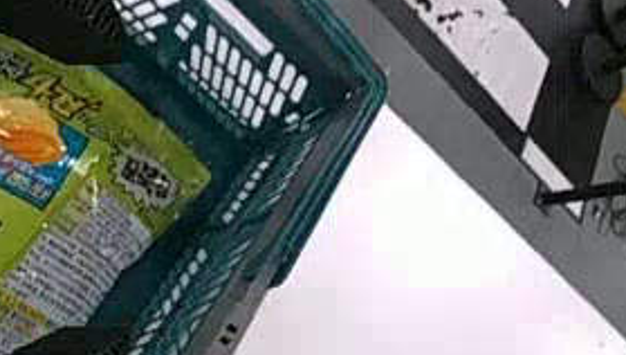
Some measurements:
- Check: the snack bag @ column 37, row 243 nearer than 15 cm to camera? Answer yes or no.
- No
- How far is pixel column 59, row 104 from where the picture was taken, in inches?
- Close to 11 in.
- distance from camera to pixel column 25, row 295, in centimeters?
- About 24 cm.
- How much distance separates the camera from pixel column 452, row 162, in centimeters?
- Estimated at 162 cm.
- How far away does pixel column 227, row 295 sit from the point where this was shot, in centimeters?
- Around 21 cm.
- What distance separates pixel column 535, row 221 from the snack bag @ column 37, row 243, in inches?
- That's roughly 73 in.
